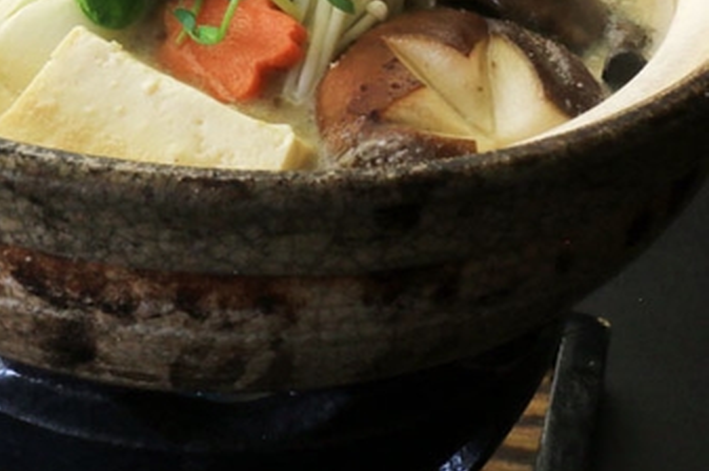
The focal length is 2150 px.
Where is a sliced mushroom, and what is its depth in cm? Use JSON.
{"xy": [447, 89], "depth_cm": 36.8}
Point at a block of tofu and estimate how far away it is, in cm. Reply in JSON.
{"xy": [137, 112], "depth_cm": 35.8}
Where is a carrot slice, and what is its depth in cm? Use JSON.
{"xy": [238, 47], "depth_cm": 38.1}
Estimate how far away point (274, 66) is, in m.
0.382
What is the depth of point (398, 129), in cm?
35.9
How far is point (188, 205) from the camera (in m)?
0.316
